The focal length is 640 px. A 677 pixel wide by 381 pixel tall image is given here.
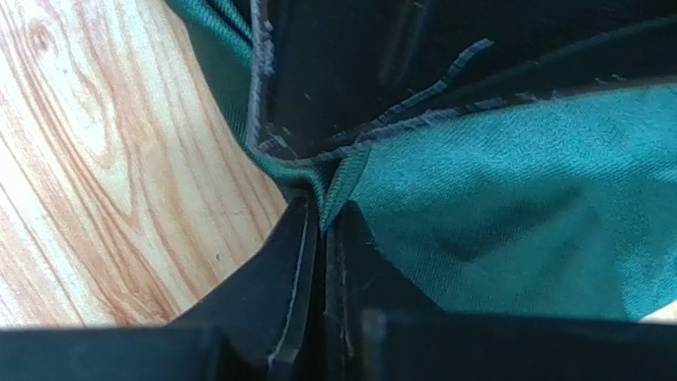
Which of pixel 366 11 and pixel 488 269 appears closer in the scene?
pixel 366 11

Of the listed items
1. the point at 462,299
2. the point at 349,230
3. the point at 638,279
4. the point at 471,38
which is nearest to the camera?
the point at 471,38

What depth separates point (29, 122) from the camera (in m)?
0.135

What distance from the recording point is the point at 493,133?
171 mm

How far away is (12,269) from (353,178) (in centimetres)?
7.9

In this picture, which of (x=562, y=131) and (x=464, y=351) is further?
(x=562, y=131)

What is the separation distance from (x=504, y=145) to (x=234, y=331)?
116 millimetres

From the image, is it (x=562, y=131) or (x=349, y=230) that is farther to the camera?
(x=562, y=131)

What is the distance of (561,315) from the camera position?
0.633ft

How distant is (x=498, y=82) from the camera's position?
98mm

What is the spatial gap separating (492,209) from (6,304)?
126mm

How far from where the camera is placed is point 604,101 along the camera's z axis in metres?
0.185

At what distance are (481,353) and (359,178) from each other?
0.121 m

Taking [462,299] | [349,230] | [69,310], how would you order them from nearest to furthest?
1. [349,230]
2. [69,310]
3. [462,299]

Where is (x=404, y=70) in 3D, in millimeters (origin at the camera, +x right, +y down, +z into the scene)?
(11, -19, 101)

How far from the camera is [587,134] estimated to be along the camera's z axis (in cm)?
18.5

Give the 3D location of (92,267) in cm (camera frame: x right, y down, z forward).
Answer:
(-5.6, 1.8, 14.6)

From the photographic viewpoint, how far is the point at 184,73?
0.145 meters

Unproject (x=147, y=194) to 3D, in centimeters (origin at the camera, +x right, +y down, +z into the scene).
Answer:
(-4.4, 0.1, 14.7)

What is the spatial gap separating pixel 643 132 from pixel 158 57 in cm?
14.3

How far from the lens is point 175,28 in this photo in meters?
0.143

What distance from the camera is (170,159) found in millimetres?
148

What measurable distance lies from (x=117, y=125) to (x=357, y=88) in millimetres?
63
